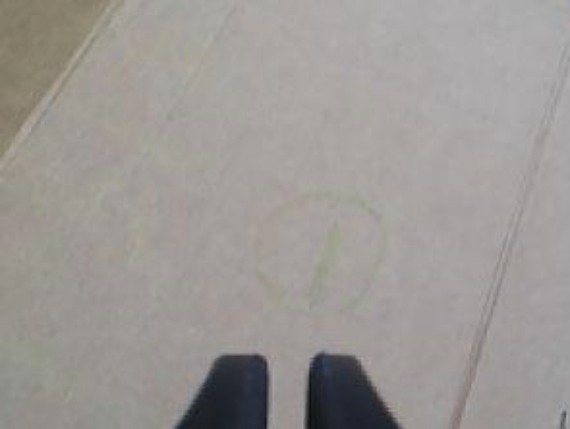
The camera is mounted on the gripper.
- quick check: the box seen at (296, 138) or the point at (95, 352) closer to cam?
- the point at (95, 352)
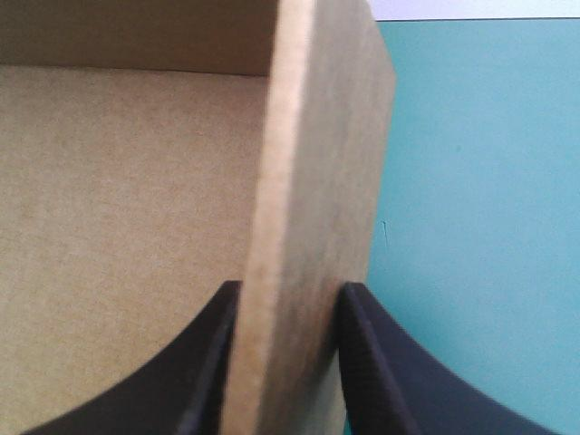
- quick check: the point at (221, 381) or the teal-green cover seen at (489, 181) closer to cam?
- the point at (221, 381)
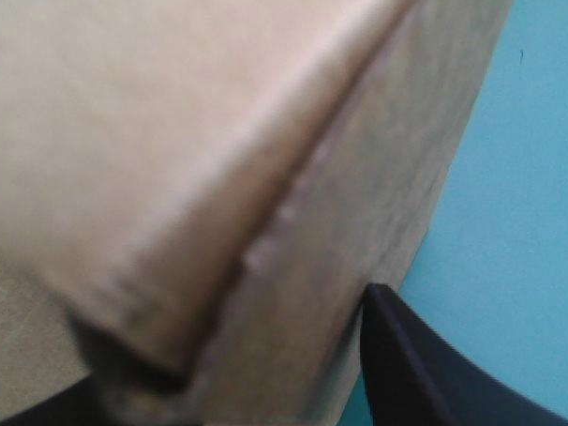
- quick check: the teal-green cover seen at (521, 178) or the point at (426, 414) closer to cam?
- the point at (426, 414)
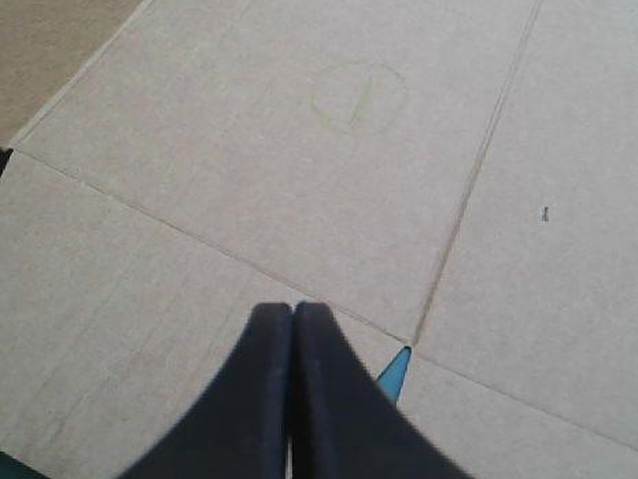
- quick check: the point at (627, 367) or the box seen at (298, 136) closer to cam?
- the point at (627, 367)
